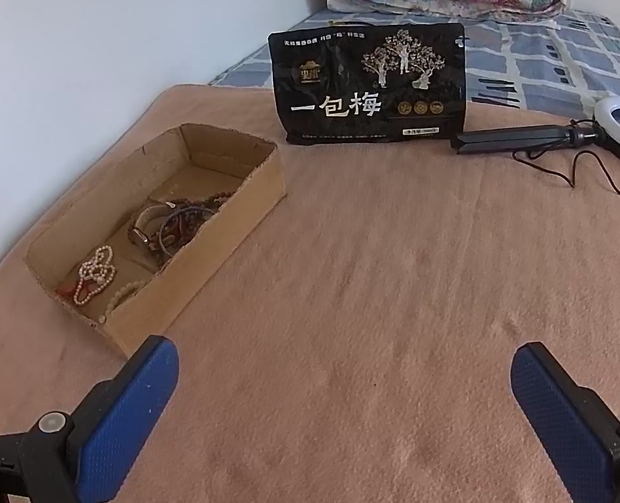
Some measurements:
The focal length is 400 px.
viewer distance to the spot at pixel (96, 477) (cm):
6.6
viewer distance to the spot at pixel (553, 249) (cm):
33.5
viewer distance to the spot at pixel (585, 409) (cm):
6.9
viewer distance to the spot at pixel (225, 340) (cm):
32.6
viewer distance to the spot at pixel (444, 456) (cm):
23.3
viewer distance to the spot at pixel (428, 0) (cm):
93.9
